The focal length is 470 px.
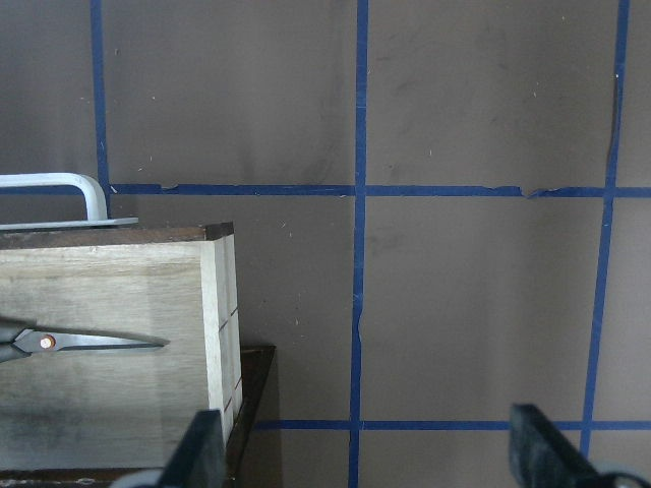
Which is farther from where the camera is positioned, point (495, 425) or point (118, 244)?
point (495, 425)

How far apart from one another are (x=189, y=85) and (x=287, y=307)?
22.8 cm

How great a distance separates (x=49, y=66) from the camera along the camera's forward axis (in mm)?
432

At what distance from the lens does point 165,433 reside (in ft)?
1.135

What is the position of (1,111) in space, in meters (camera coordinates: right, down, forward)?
(-0.303, -0.126, 0.438)

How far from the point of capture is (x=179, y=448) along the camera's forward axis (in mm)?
123

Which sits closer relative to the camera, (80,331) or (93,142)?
(80,331)

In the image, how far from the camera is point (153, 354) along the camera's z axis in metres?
0.343

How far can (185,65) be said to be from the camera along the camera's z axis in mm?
432

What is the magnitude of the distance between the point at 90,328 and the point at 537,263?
39.7cm

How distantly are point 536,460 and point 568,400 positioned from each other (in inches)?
16.28

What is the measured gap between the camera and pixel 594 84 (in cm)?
43.5

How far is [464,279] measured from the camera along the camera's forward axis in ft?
1.513

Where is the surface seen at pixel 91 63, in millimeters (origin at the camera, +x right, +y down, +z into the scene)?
(-216, -167, 431)

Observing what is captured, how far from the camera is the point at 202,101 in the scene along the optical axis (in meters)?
0.436

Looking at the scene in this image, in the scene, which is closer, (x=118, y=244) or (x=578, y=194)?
(x=118, y=244)

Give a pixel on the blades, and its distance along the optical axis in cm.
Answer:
(92, 344), 34.3 cm

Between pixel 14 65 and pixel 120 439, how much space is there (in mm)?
348
